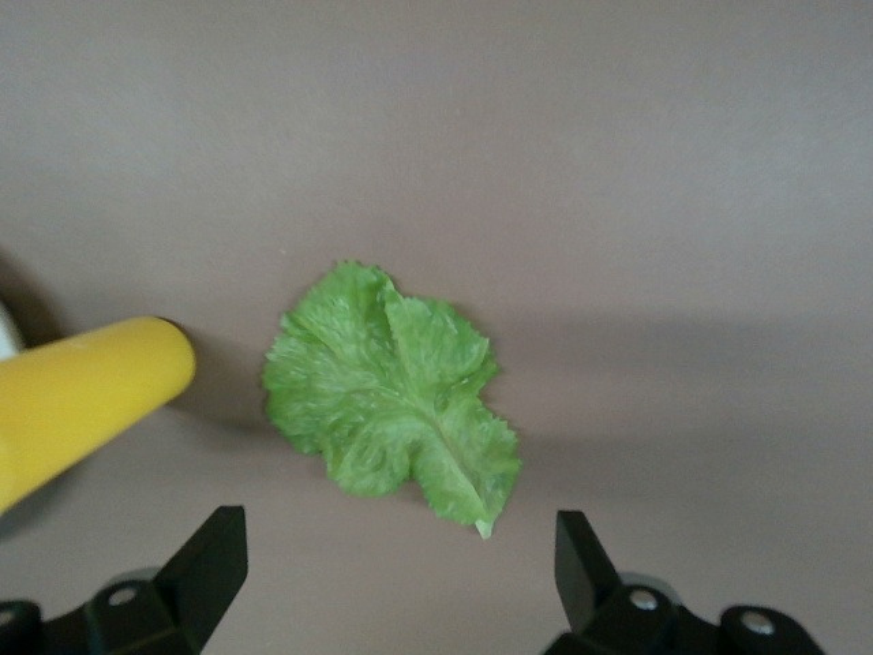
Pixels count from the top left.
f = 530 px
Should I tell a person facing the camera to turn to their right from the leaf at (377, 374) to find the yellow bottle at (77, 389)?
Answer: yes
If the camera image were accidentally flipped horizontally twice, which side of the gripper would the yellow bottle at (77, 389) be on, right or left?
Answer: left
